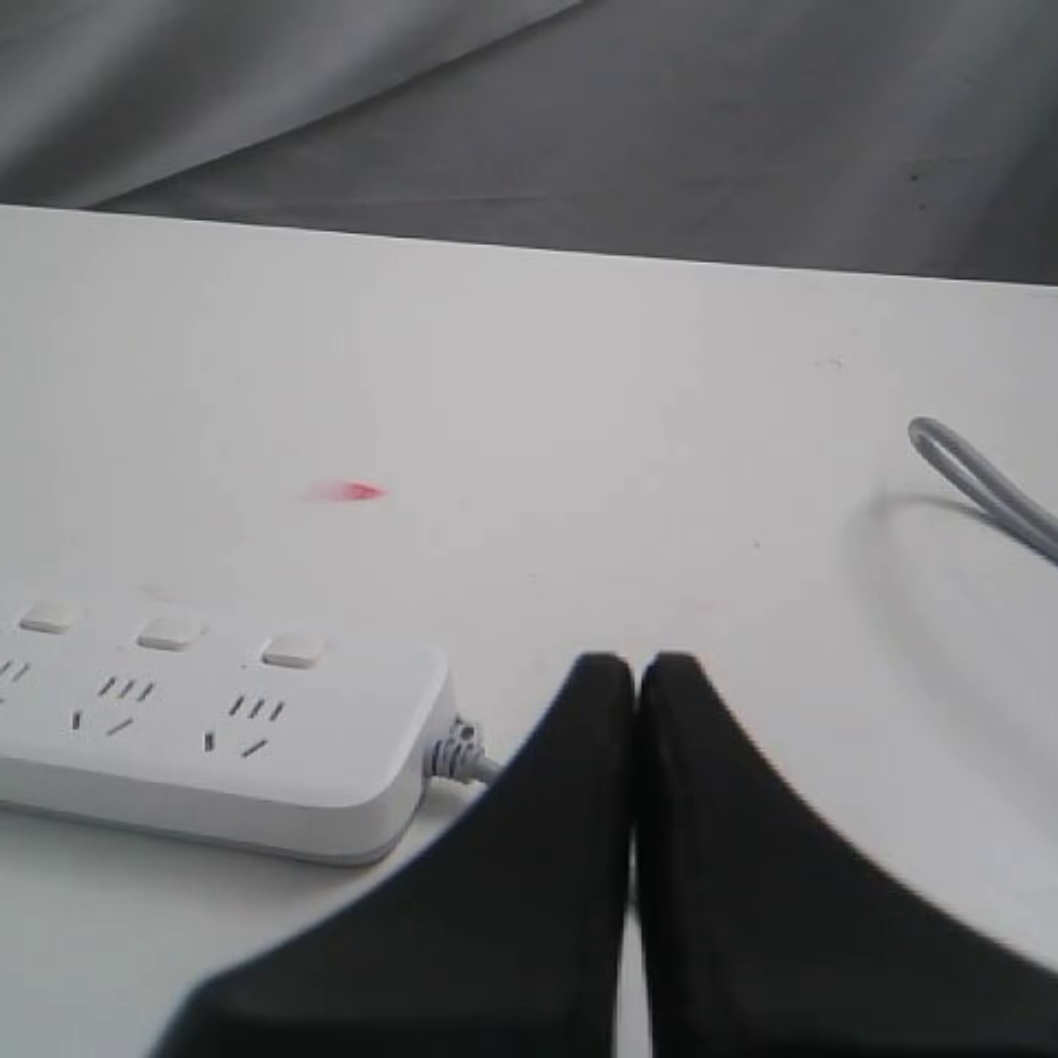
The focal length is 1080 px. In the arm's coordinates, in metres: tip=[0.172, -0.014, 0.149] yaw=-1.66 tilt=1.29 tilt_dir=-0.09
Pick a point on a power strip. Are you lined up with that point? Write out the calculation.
Power strip: pixel (142, 715)
Where the gripper would land if it went straight down: below the image
Offset right in the image ≈ -0.140 m
Offset up in the image ≈ 0.142 m
Image right, in the arm's axes = (cos(yaw), sin(yaw)) = (cos(-1.66), sin(-1.66)) = (-0.089, -0.996)
Image up, in the arm's axes = (-sin(yaw), cos(yaw)) = (0.996, -0.089)
Move = offset right · image right + offset up · image up = -0.140 · (-0.089, -0.996) + 0.142 · (0.996, -0.089) = (0.154, 0.127) m
New position = tip + move = (0.172, -0.014) + (0.154, 0.127) = (0.326, 0.113) m
Distance to move = √(0.154² + 0.127²) = 0.200 m
Lined up (within 0.02 m)? 0.200 ≥ 0.02, so no
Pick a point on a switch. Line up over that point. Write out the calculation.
Switch: pixel (166, 633)
Where the gripper would land if it went straight down: below the image
Offset right in the image ≈ -0.146 m
Offset up in the image ≈ 0.179 m
Image right, in the arm's axes = (cos(yaw), sin(yaw)) = (cos(-1.66), sin(-1.66)) = (-0.089, -0.996)
Image up, in the arm's axes = (-sin(yaw), cos(yaw)) = (0.996, -0.089)
Move = offset right · image right + offset up · image up = -0.146 · (-0.089, -0.996) + 0.179 · (0.996, -0.089) = (0.191, 0.129) m
New position = tip + move = (0.172, -0.014) + (0.191, 0.129) = (0.363, 0.115) m
Distance to move = √(0.191² + 0.129²) = 0.230 m
Lined up already (within 0.02 m)? 0.230 ≥ 0.02, so no
